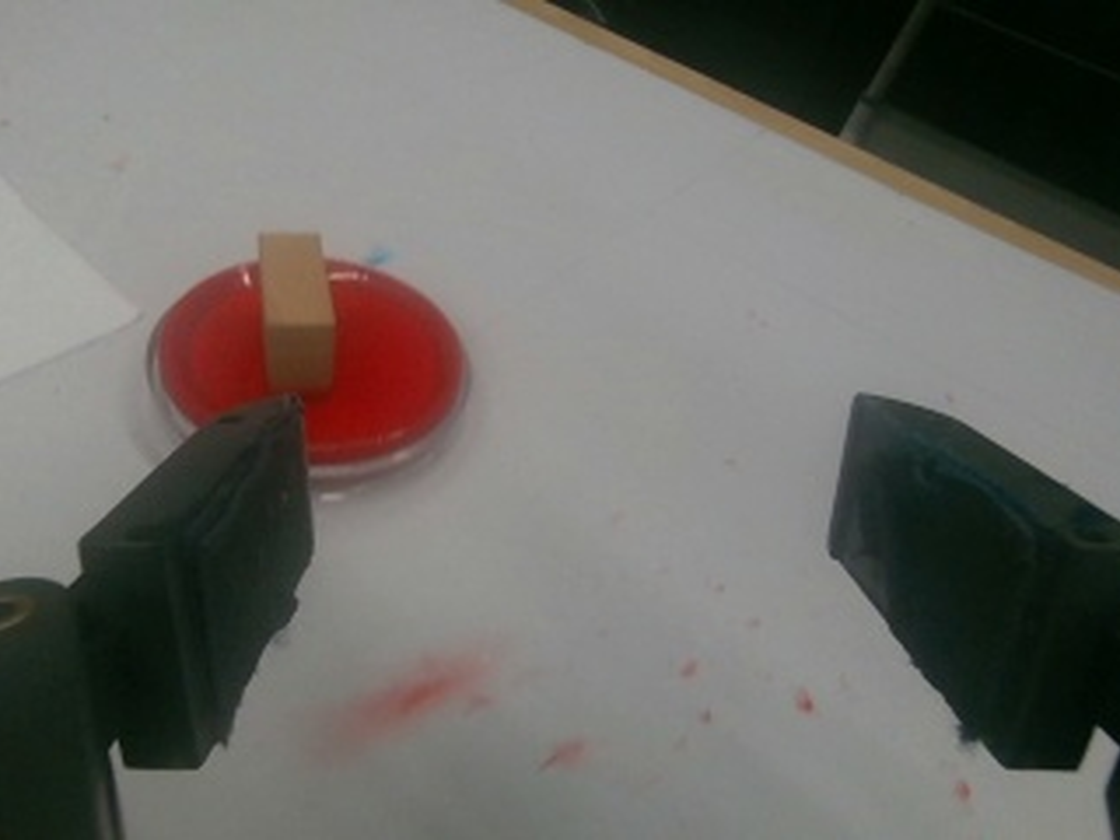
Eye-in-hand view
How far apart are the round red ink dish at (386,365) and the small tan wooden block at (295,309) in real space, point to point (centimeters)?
3.6 centimeters
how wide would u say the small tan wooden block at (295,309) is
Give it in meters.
0.015 meters
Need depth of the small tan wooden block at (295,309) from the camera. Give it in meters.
0.168 meters
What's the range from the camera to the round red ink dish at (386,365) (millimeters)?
199 millimeters
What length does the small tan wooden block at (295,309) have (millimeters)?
39 millimeters
